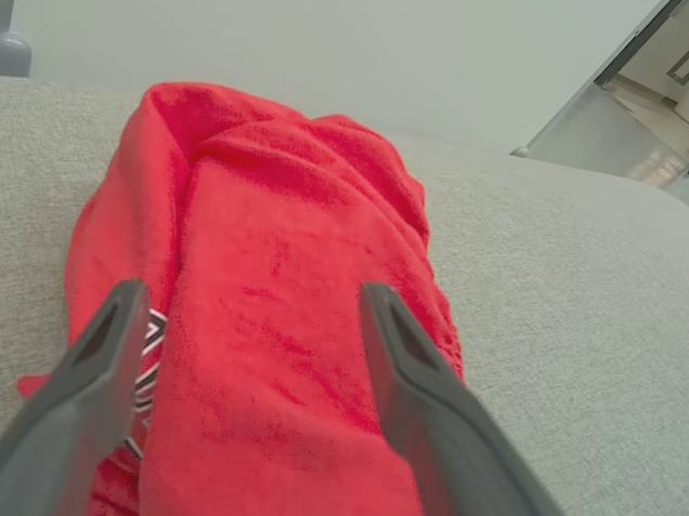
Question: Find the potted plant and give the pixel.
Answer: Not found

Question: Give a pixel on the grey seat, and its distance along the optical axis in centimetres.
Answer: (625, 352), 38 centimetres

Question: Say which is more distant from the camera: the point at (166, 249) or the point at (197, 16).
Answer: point at (197, 16)

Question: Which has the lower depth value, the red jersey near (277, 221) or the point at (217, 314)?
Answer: point at (217, 314)

